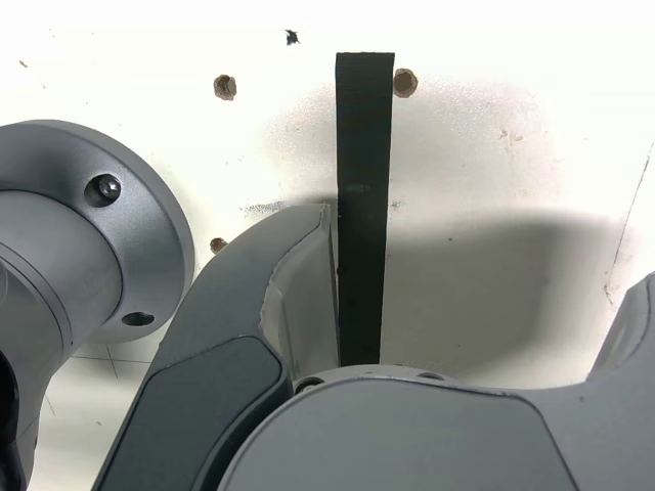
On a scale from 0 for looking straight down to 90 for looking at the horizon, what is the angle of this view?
28 degrees.
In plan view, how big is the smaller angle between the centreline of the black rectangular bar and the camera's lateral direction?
89 degrees.
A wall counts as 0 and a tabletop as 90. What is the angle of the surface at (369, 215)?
90 degrees.
